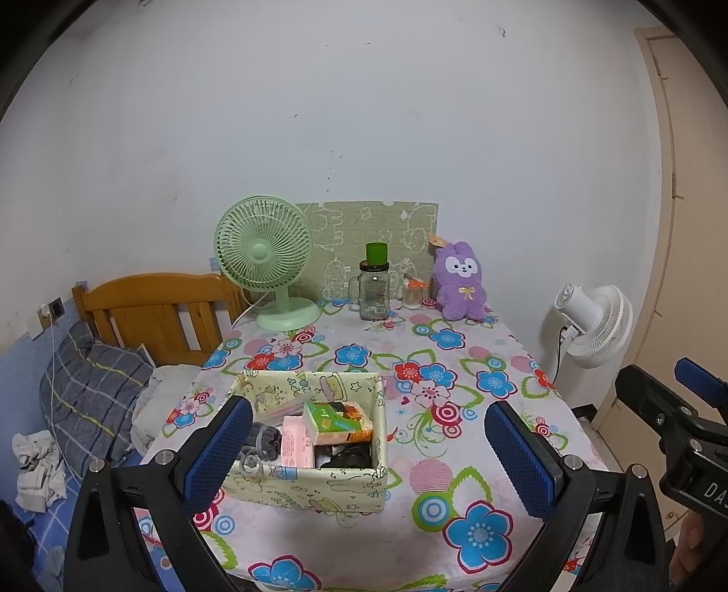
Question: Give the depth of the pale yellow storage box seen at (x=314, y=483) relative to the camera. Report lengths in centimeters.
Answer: 23.1

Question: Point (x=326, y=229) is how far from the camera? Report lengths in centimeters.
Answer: 74.0

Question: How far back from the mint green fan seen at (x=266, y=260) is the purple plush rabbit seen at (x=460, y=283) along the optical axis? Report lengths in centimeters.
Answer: 14.5

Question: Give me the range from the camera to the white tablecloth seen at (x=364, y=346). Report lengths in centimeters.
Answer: 59.5

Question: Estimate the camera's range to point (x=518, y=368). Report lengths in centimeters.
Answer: 50.3

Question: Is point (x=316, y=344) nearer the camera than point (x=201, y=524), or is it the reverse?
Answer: point (x=201, y=524)

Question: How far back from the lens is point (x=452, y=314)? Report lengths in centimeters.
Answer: 68.9

